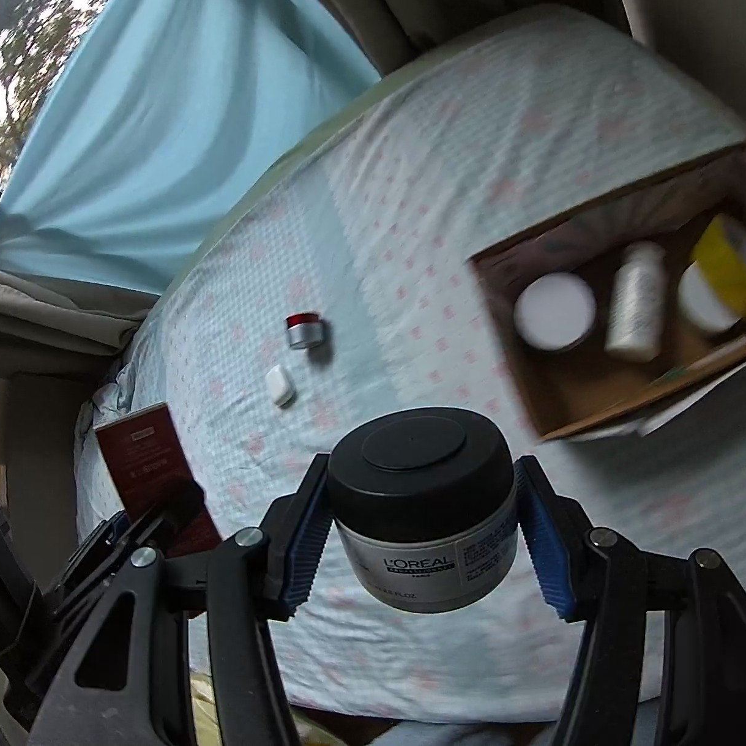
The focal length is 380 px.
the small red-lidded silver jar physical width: 57mm
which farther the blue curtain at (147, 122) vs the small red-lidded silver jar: the blue curtain
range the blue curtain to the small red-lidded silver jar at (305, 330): 775mm
